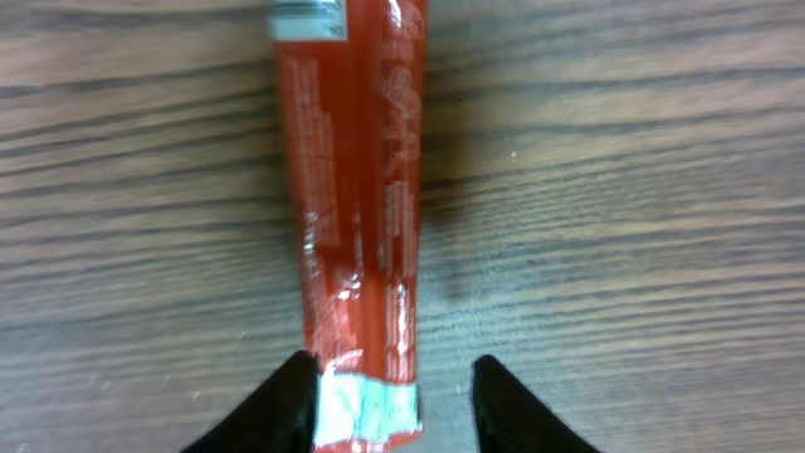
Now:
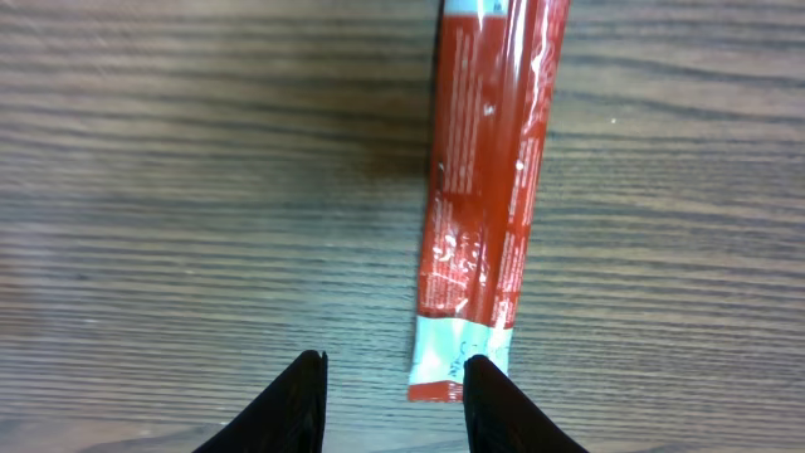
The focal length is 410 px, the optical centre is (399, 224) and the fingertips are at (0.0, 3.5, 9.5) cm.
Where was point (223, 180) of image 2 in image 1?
[106, 291]
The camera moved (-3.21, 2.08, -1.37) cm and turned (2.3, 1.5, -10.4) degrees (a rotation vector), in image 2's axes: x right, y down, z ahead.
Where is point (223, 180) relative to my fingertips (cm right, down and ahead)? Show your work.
In image 1: (106, 291)
Lens distortion: small
Corrected for the turn = (106, 291) rotated by (-2.3, -1.5, 10.4) degrees = (79, 253)
Parallax in x = 79 − 223 = -144 px
Pixels from centre = 79 − 399 = -320 px
Depth = (focal length × move right − pixels from centre × move ahead) ÷ parallax = (410 × (-3.21) − (-320) × (-1.37)) ÷ (-144) = (-1316.1 − 438.4) ÷ (-144) = -1754.5 ÷ (-144) = 12.2 cm
Right of the camera = (x − centre x) × depth ÷ focal length = (223 − 399) × 12.2 ÷ 410 = -5.2 cm
Down from the camera = (y − centre y) × depth ÷ focal length = (180 − 224) × 12.2 ÷ 410 = -1.3 cm
From the fingertips = (right, down, depth) − fingertips = (-5.2, -1.3, 12.2) − (0.0, 3.5, 9.5) = (-5.2, -4.8, 2.7) cm
If I closed now, would that point be between the fingertips? no
